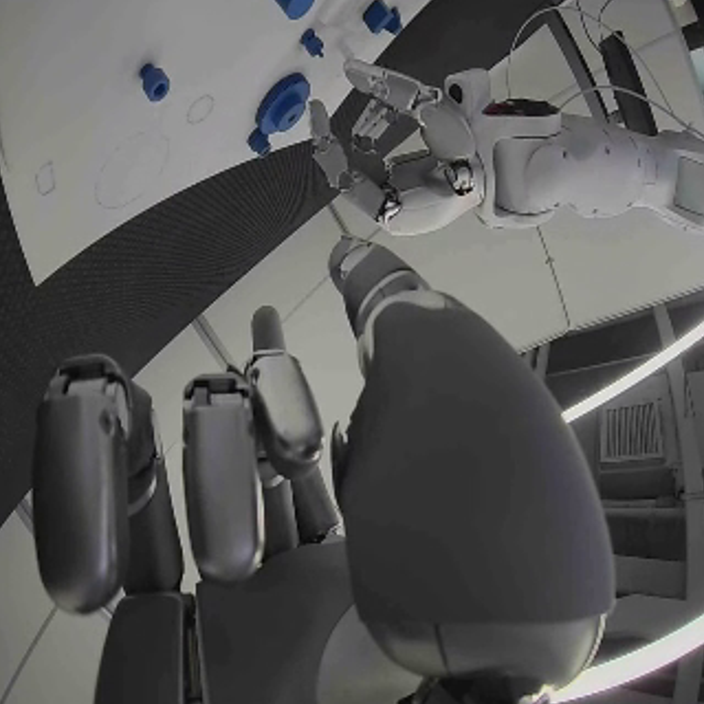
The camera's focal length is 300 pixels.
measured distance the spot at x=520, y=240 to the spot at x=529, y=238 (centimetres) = 5
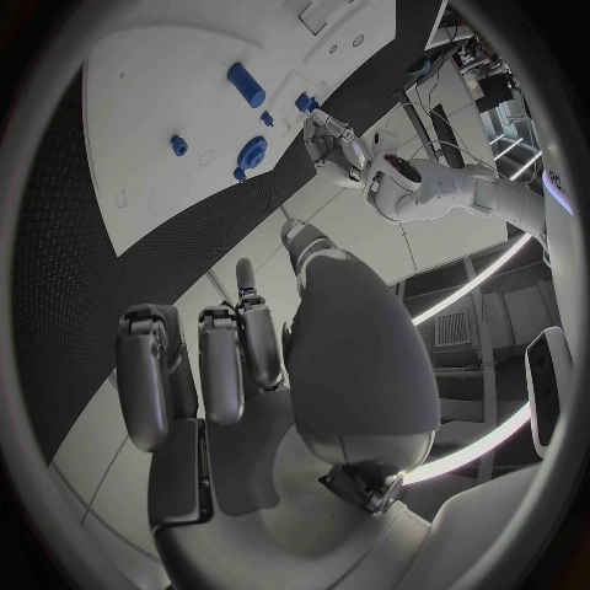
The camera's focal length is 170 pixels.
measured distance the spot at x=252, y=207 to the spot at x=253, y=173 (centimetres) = 25
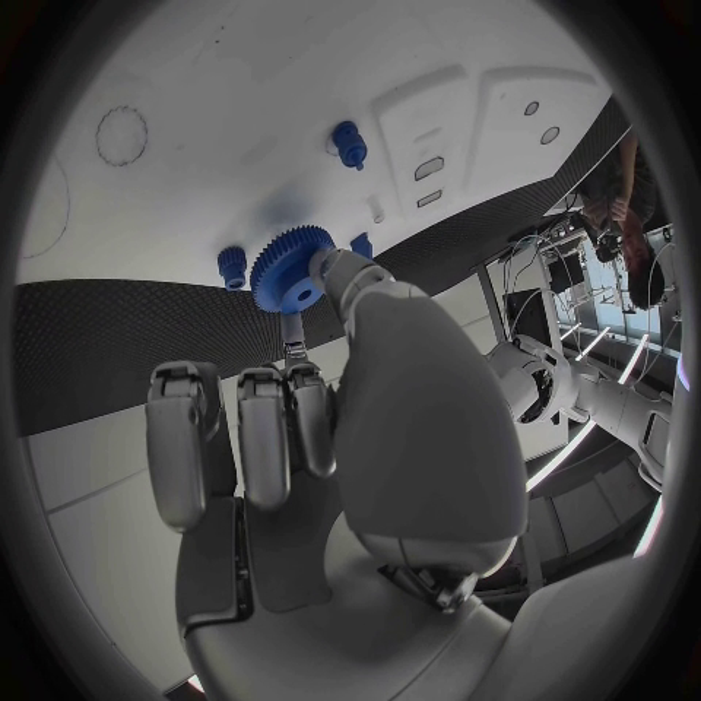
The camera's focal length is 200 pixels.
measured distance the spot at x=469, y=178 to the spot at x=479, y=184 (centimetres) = 2
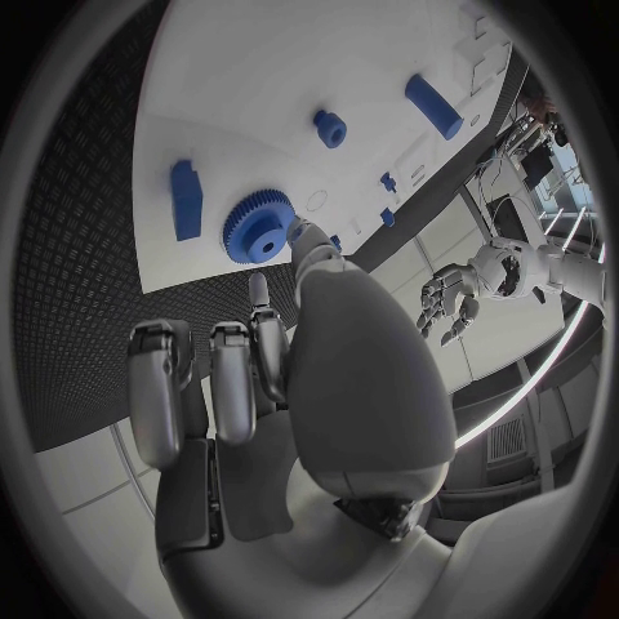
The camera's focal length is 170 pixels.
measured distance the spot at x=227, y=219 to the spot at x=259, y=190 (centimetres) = 3
